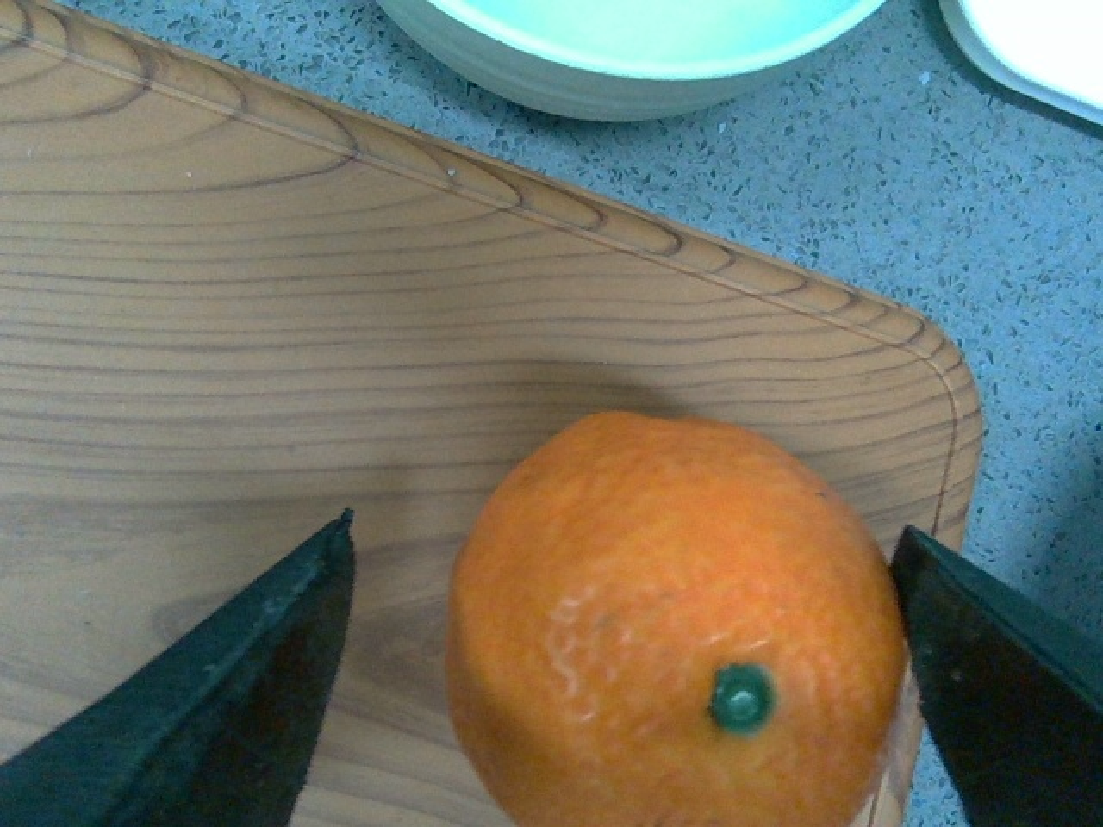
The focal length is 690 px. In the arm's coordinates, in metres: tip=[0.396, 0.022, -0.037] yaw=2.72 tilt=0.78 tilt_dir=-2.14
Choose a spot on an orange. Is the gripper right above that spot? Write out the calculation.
Orange: pixel (673, 621)
Where the gripper would land: (620, 548)
Error right in the picture ≈ 0.001 m
Error up in the picture ≈ -0.009 m
Picture right, in the arm's axes = (cos(yaw), sin(yaw)) = (cos(2.72), sin(2.72)) = (-0.912, 0.409)
Picture up, in the arm's axes = (-sin(yaw), cos(yaw)) = (-0.409, -0.912)
Move = error right × picture right + error up × picture up = 0.001 × (-0.912, 0.409) + (-0.009) × (-0.409, -0.912) = (0.003, 0.009) m
New position = tip + move = (0.396, 0.022) + (0.003, 0.009) = (0.399, 0.031) m
Length of the move = √(0.003² + 0.009²) = 0.009 m
Lined up (within 0.02 m)? 0.009 < 0.02, so yes
